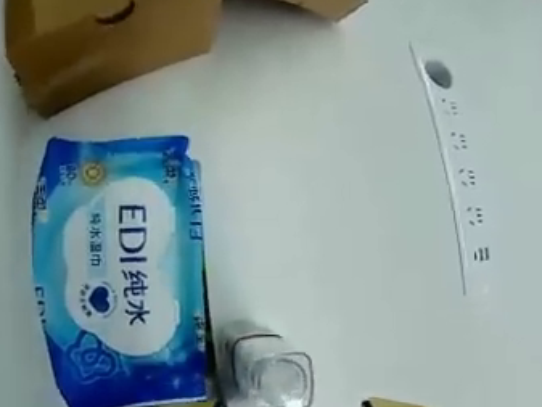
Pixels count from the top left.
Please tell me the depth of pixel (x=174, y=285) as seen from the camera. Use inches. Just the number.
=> 7.8
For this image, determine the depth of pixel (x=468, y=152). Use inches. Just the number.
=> 12.8
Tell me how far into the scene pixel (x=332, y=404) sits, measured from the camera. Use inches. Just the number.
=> 9.2
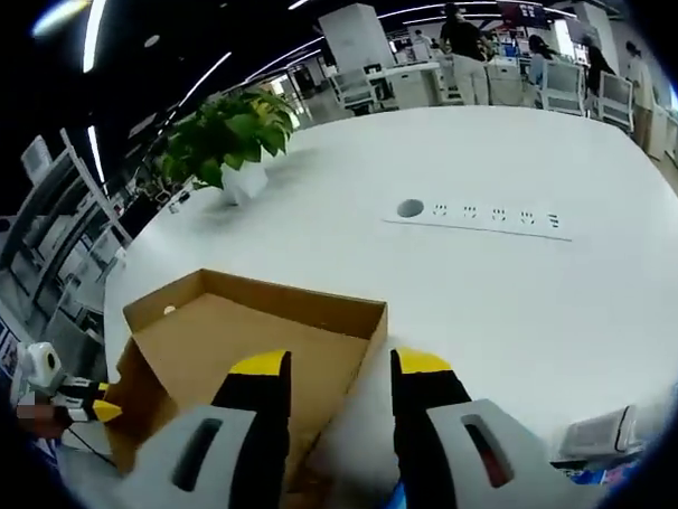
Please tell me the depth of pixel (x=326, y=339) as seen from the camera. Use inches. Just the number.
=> 8.3
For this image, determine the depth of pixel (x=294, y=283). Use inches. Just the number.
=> 12.1
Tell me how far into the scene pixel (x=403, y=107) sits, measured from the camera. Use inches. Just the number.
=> 95.6
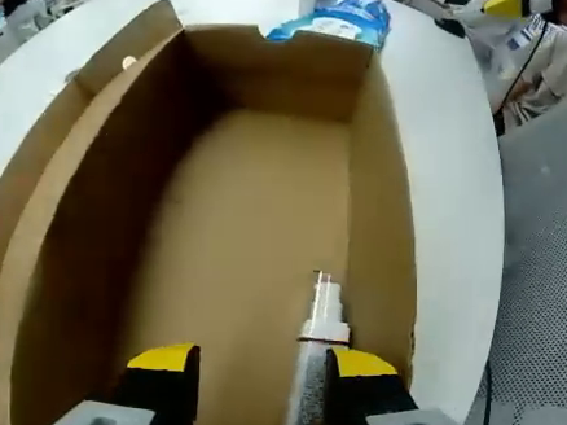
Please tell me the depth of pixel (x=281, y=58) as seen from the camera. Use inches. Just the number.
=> 7.6
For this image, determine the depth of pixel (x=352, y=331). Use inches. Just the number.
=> 5.5
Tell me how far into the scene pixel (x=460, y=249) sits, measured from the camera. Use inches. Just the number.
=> 7.8
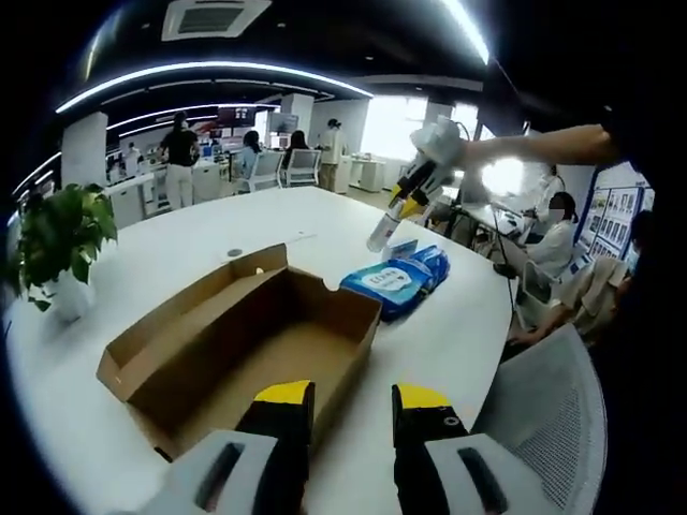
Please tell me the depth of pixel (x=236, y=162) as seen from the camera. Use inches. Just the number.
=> 81.0
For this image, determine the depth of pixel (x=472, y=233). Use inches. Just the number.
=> 72.3
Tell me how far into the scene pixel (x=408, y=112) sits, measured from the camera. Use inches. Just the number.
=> 142.3
